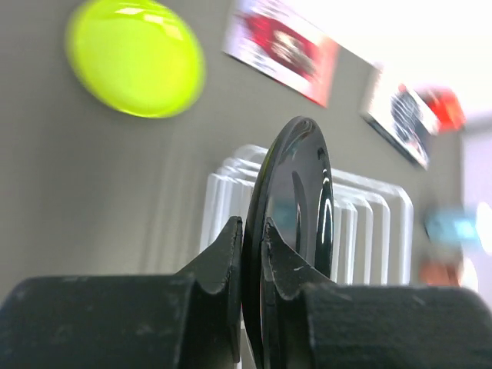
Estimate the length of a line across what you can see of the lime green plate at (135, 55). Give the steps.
Real size ≈ 16.6 cm
Opposite edges: (68, 58), (203, 58)
Apparent size = 203 - 68 = 135 px
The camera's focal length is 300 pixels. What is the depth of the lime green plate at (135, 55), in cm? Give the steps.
Depth = focal length * real size / apparent size = 300 * 16.6 / 135 = 36.9 cm
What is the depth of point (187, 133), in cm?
40.3
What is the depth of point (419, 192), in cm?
68.5
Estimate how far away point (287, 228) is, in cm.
21.0
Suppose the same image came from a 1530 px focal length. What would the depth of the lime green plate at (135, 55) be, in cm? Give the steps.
Depth = focal length * real size / apparent size = 1530 * 16.6 / 135 = 188.1 cm
